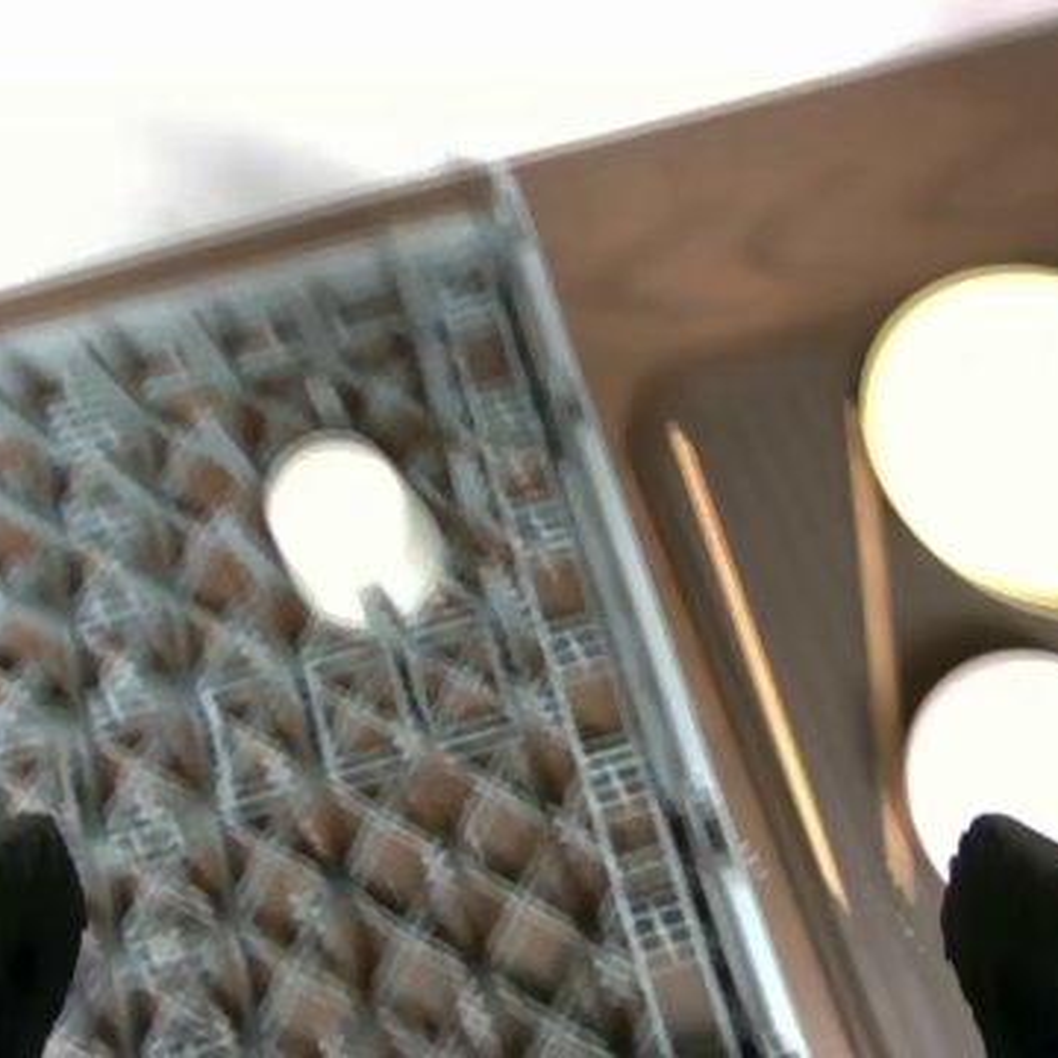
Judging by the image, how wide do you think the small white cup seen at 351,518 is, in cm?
About 6.0 cm.
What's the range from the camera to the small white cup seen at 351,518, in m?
About 0.393 m.
